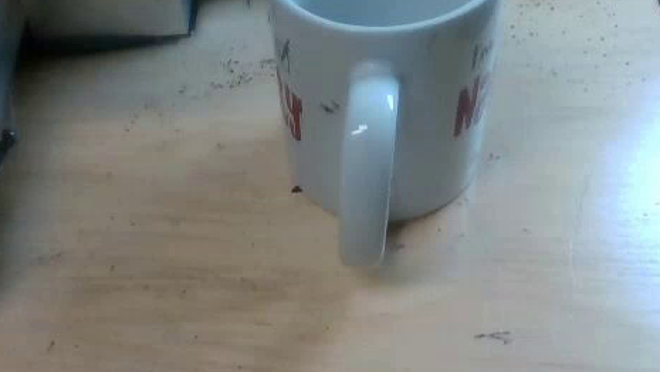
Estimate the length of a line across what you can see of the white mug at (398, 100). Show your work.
Real size ≈ 7.4 cm
Endpoints: (280, 100), (483, 100)
Size in the image = 483 − 280 = 203 px
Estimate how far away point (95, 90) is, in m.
0.42
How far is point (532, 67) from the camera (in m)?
0.39
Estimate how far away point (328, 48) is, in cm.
28.3
